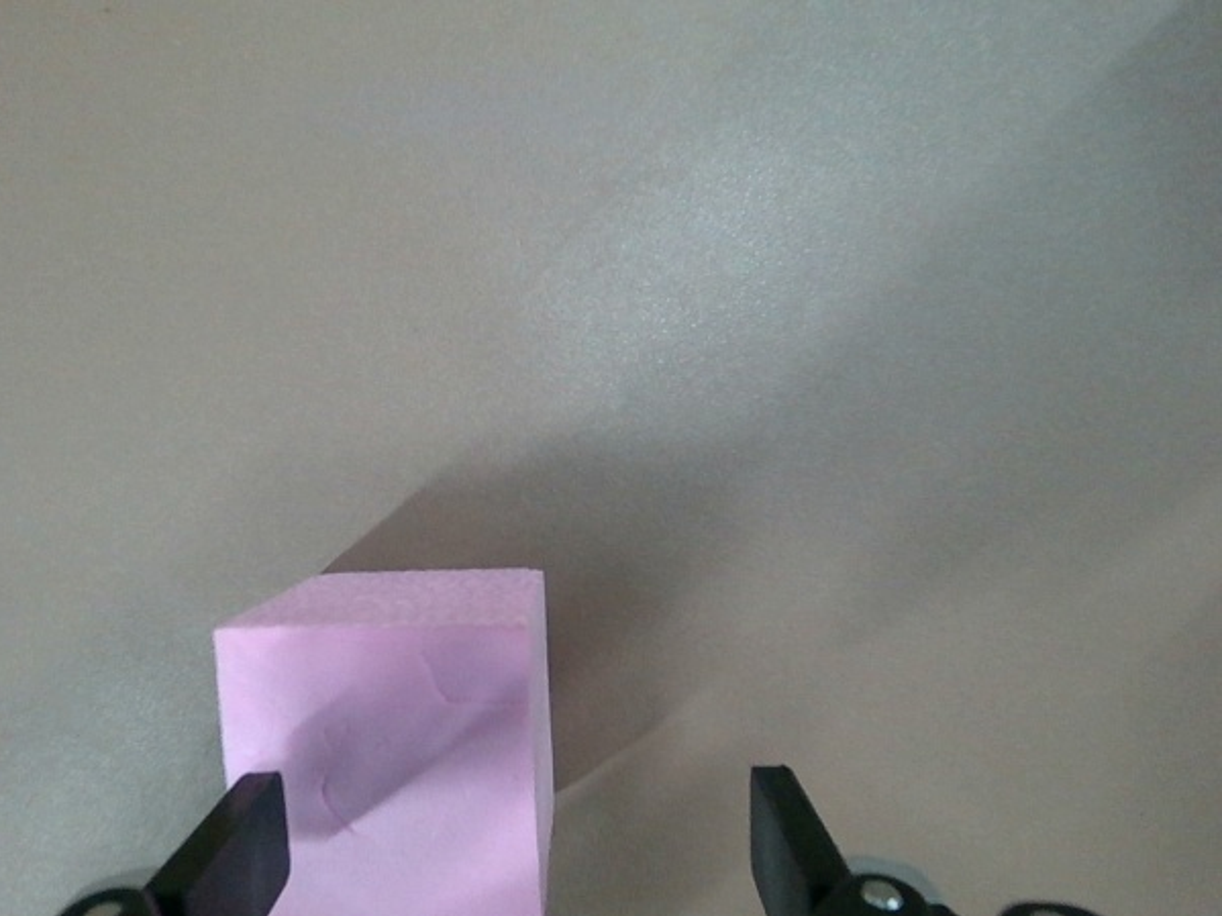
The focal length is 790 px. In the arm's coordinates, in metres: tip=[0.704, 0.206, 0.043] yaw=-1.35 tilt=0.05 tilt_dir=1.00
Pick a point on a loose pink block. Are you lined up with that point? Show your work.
Loose pink block: at (390, 766)
Where the gripper would land: (521, 779)
Gap right in the image ≈ -0.025 m
Gap up in the image ≈ 0.008 m
Image right, in the arm's axes = (cos(yaw), sin(yaw)) = (cos(-1.35), sin(-1.35)) = (0.219, -0.976)
Image up, in the arm's axes = (-sin(yaw), cos(yaw)) = (0.976, 0.219)
Move = gap right × image right + gap up × image up = -0.025 × (0.219, -0.976) + 0.008 × (0.976, 0.219) = (0.002, 0.026) m
Goal = tip + move = (0.704, 0.206) + (0.002, 0.026) = (0.706, 0.232) m
Distance to move = √(0.002² + 0.026²) = 0.026 m
Lined up (within 0.02 m)? 0.026 ≥ 0.02, so no
